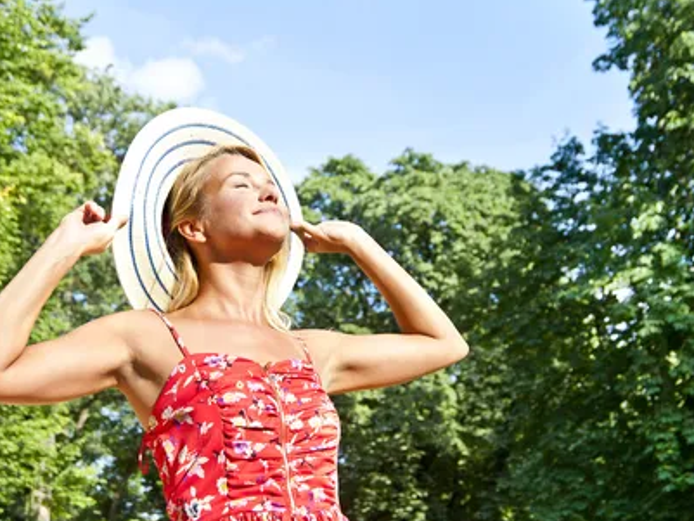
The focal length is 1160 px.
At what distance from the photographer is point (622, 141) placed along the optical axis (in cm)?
2089

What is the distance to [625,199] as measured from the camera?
18935 millimetres

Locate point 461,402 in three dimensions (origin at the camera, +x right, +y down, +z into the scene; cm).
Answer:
(268, 334, 2708)

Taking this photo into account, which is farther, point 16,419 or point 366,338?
point 16,419

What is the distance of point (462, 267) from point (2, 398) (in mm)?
24733

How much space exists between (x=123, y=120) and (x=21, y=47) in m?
9.21

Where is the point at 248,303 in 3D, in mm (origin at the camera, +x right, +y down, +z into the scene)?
(-239, 105, 2802)

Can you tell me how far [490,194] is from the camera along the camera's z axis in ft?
94.6

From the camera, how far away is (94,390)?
2523mm

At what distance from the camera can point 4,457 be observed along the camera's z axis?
1969 cm

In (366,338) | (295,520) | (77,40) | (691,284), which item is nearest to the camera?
(295,520)

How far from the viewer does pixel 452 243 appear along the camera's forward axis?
2729 cm

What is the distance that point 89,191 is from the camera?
970 inches

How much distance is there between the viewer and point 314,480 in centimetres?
250

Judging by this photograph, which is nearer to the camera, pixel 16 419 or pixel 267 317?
pixel 267 317

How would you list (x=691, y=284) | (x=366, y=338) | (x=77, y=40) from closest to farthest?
1. (x=366, y=338)
2. (x=691, y=284)
3. (x=77, y=40)

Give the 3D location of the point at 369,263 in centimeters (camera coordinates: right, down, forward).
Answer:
(6, 1, 299)

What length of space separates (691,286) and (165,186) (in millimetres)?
15621

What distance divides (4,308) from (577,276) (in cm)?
1732

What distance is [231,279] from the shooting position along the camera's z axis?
2797 millimetres

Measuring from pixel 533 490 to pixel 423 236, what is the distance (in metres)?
9.11

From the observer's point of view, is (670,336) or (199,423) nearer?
(199,423)

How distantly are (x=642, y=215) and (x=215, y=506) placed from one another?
16180 mm
